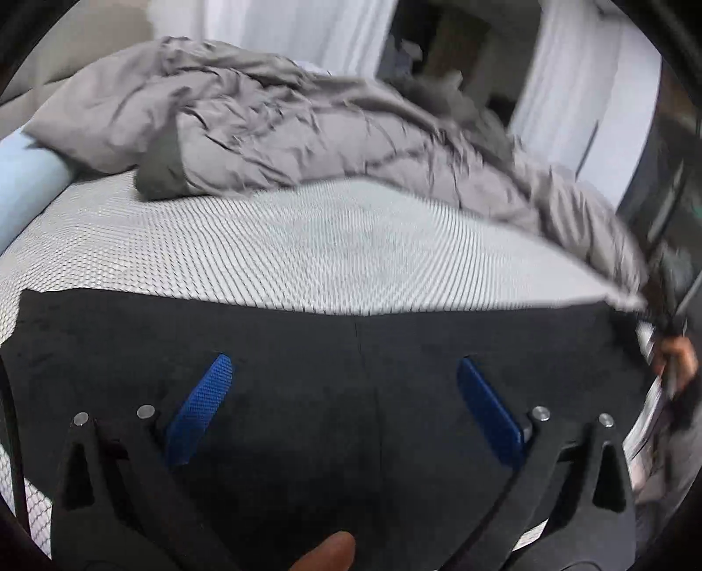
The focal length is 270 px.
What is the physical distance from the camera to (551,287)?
19.21 inches

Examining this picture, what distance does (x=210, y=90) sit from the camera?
0.57m

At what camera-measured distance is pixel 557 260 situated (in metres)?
0.61

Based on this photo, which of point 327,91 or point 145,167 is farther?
point 327,91

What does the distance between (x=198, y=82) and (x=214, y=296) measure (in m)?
0.70

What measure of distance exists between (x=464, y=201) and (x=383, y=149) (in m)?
0.26

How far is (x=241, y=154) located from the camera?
0.47 meters

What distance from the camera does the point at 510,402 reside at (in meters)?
0.07

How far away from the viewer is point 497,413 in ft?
0.24

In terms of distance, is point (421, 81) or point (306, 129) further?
point (421, 81)

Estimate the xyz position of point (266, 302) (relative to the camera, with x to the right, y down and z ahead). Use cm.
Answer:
(-8.4, 2.6, 29.0)

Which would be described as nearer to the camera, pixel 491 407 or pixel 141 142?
pixel 491 407

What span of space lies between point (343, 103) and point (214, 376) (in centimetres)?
78.4

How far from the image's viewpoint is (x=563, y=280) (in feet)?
1.72

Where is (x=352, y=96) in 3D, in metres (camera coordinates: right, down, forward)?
(0.025, -0.523, 0.657)

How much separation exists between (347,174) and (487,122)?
0.57m

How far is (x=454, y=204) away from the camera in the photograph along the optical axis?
0.66 meters

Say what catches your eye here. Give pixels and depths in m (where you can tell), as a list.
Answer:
- crumpled grey duvet [285,131]: 0.540 m
- black pants [306,333]
- pale blue roll [26,185]
